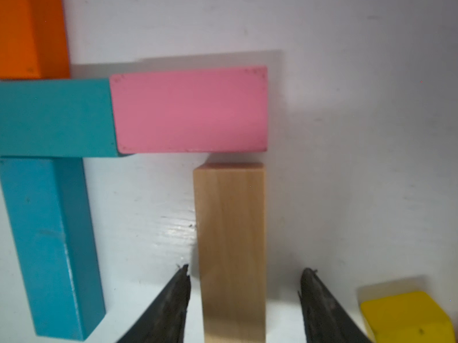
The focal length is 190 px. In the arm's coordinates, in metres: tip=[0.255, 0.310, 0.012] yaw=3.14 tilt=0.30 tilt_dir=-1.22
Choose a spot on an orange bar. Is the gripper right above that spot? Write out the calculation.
Orange bar: at (18, 36)
Where the gripper would land: (249, 281)
Gap right in the image ≈ -0.089 m
Gap up in the image ≈ 0.099 m
Image right, in the arm's axes = (cos(yaw), sin(yaw)) = (cos(3.14), sin(3.14)) = (-1.000, 0.002)
Image up, in the arm's axes = (-sin(yaw), cos(yaw)) = (-0.002, -1.000)
Move = gap right × image right + gap up × image up = -0.089 × (-1.000, 0.002) + 0.099 × (-0.002, -1.000) = (0.089, -0.099) m
Goal = tip + move = (0.255, 0.310) + (0.089, -0.099) = (0.344, 0.211) m
Distance to move = √(0.089² + (-0.099)²) = 0.133 m
Lined up (within 0.02 m)? 0.133 ≥ 0.02, so no
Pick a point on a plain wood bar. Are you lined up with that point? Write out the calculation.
Plain wood bar: at (230, 236)
Where the gripper would land: (249, 281)
Gap right in the image ≈ -0.008 m
Gap up in the image ≈ 0.026 m
Image right, in the arm's axes = (cos(yaw), sin(yaw)) = (cos(3.14), sin(3.14)) = (-1.000, 0.002)
Image up, in the arm's axes = (-sin(yaw), cos(yaw)) = (-0.002, -1.000)
Move = gap right × image right + gap up × image up = -0.008 × (-1.000, 0.002) + 0.026 × (-0.002, -1.000) = (0.008, -0.026) m
Goal = tip + move = (0.255, 0.310) + (0.008, -0.026) = (0.263, 0.284) m
Distance to move = √(0.008² + (-0.026)²) = 0.027 m
Lined up (within 0.02 m)? 0.027 ≥ 0.02, so no
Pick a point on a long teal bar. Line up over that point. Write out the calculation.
Long teal bar: at (49, 242)
Where the gripper would land: (249, 281)
Gap right in the image ≈ -0.094 m
Gap up in the image ≈ 0.018 m
Image right, in the arm's axes = (cos(yaw), sin(yaw)) = (cos(3.14), sin(3.14)) = (-1.000, 0.002)
Image up, in the arm's axes = (-sin(yaw), cos(yaw)) = (-0.002, -1.000)
Move = gap right × image right + gap up × image up = -0.094 × (-1.000, 0.002) + 0.018 × (-0.002, -1.000) = (0.094, -0.018) m
Goal = tip + move = (0.255, 0.310) + (0.094, -0.018) = (0.349, 0.292) m
Distance to move = √(0.094² + (-0.018)²) = 0.096 m
Already lined up (within 0.02 m)? 0.096 ≥ 0.02, so no
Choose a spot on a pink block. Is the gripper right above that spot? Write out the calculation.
Pink block: at (189, 109)
Where the gripper would land: (249, 281)
Gap right in the image ≈ -0.023 m
Gap up in the image ≈ 0.074 m
Image right, in the arm's axes = (cos(yaw), sin(yaw)) = (cos(3.14), sin(3.14)) = (-1.000, 0.002)
Image up, in the arm's axes = (-sin(yaw), cos(yaw)) = (-0.002, -1.000)
Move = gap right × image right + gap up × image up = -0.023 × (-1.000, 0.002) + 0.074 × (-0.002, -1.000) = (0.023, -0.074) m
Goal = tip + move = (0.255, 0.310) + (0.023, -0.074) = (0.278, 0.236) m
Distance to move = √(0.023² + (-0.074)²) = 0.077 m
Lined up (within 0.02 m)? 0.077 ≥ 0.02, so no
